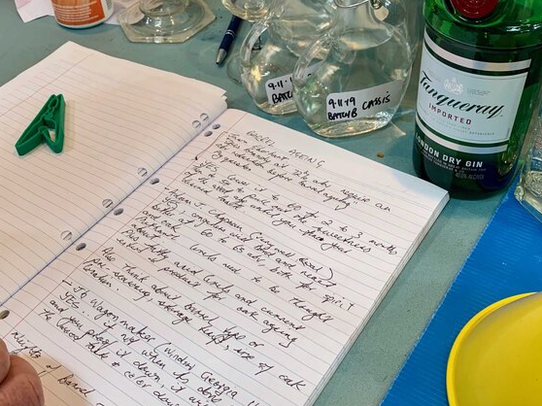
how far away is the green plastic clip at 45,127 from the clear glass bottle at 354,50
0.257 metres.
